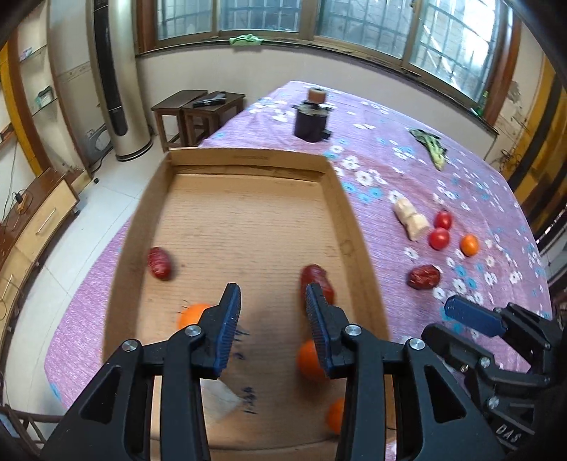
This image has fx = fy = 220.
- In this image, is the surface at (140, 209) over 86 millimeters away from the camera?
= yes
- In the actual world, the surface at (356, 74) is how far from the surface at (122, 88) (mm)? Just the number.
= 1599
- How far from the camera would you say the surface at (209, 288) is (mm)? Just the number.
= 176
